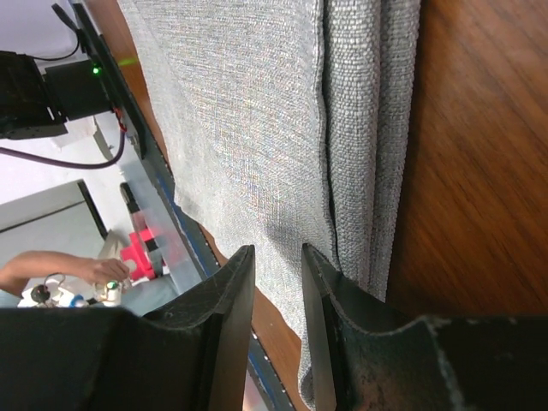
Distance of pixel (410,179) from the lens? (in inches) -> Around 3.5 in.
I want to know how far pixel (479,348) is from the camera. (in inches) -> About 1.2 in.
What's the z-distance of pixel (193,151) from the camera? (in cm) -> The depth is 24.1 cm.
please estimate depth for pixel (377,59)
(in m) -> About 0.069 m.
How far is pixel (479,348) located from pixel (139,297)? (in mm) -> It's about 1152 mm.
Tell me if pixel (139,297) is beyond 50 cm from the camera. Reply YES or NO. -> YES
